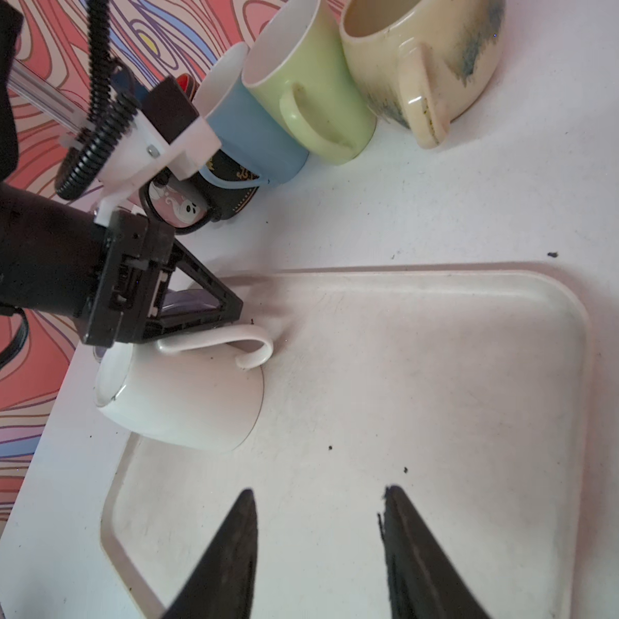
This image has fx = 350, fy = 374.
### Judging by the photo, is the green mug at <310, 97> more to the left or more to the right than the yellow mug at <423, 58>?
left

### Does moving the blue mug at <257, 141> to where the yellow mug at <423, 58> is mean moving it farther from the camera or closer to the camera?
closer

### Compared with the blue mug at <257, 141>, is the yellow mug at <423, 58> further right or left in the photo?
right

